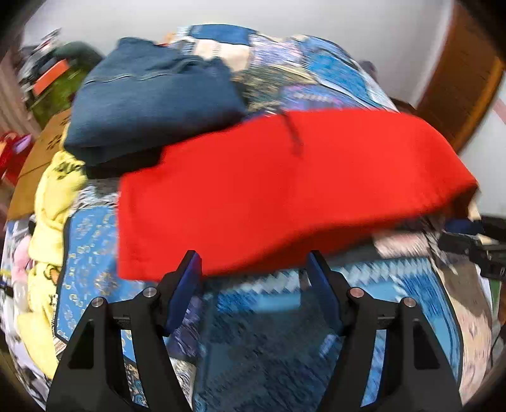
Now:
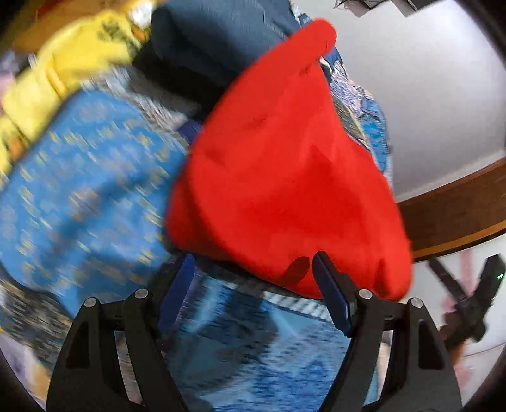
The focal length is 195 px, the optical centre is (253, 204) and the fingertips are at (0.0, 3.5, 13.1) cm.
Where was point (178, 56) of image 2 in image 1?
[102, 157]
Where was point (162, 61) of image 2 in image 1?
[97, 166]
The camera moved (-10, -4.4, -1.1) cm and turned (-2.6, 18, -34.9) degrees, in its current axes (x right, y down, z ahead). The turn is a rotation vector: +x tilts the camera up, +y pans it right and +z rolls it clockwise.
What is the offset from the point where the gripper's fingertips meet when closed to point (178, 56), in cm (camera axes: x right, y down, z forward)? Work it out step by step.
Match in image 1: (102, 157)
Lens distortion: too large to triangulate
Estimated depth ~ 14.4 cm
Right of the camera ~ -7.7 cm
Down from the camera ~ -14.9 cm
From the fingertips = (right, down, depth) - fingertips = (-7.7, -14.9, 14.4) - (0.0, 3.5, 13.1) = (-7.7, -18.4, 1.3) cm
If I closed now, would that point be between the fingertips? no
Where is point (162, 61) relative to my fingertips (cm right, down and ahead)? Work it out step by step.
Match in image 1: (97, 166)
Lens distortion: too large to triangulate
Estimated depth ~ 15.5 cm
Right of the camera ~ -10.2 cm
Down from the camera ~ -16.0 cm
From the fingertips = (right, down, depth) - fingertips = (-10.2, -16.0, 15.5) - (0.0, 3.5, 13.1) = (-10.2, -19.5, 2.4) cm
If I closed now, would that point be between the fingertips? no
